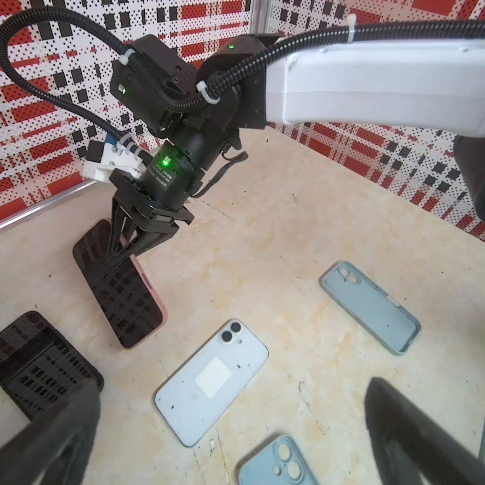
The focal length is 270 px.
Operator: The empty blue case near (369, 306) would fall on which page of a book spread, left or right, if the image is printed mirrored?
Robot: left
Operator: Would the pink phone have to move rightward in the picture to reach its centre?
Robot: yes
